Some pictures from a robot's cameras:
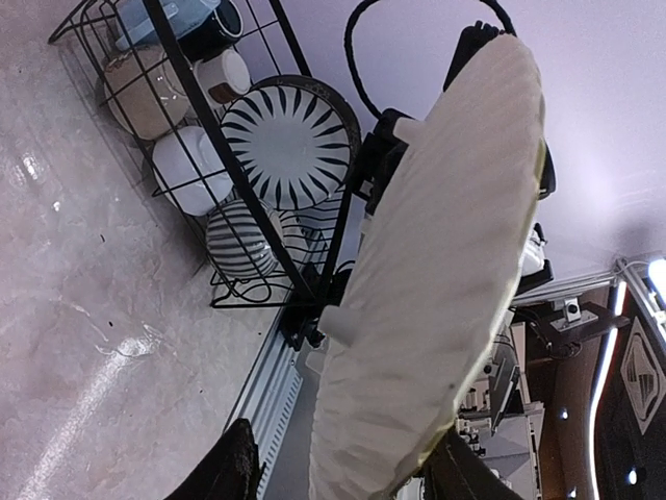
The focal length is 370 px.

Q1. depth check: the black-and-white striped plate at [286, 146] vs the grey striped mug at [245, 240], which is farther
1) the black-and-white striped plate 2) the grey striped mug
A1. 1

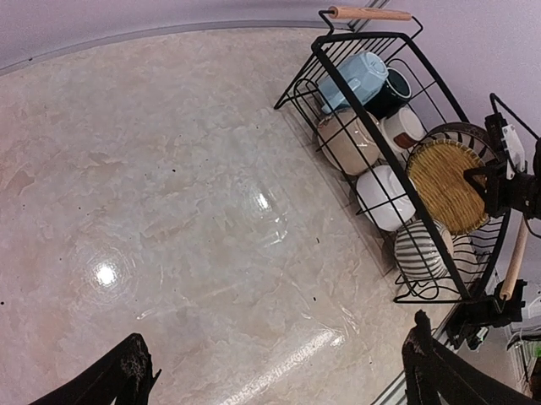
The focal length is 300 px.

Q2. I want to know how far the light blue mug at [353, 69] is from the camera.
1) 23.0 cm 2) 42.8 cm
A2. 2

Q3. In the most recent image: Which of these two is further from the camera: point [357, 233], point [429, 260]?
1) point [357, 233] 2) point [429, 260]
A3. 1

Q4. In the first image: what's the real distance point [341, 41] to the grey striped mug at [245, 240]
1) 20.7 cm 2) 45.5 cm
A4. 2

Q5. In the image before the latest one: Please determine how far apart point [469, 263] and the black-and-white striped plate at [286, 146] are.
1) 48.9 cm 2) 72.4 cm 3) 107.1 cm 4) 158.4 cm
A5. 1

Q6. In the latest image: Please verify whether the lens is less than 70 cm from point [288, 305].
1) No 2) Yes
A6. 2

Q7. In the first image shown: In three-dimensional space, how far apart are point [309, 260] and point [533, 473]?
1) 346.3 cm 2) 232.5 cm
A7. 1

